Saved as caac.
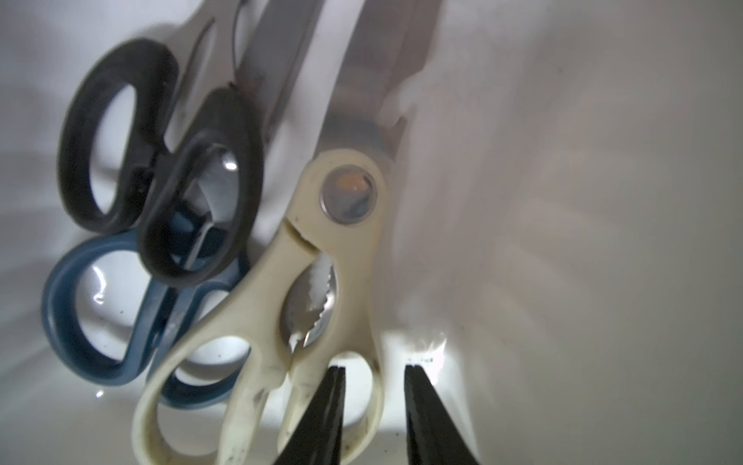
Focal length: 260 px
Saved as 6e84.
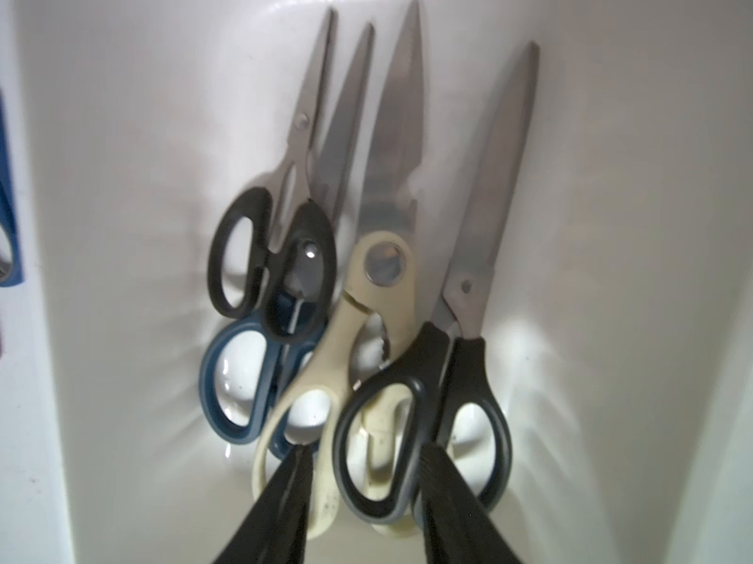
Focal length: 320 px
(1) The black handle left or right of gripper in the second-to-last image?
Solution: left
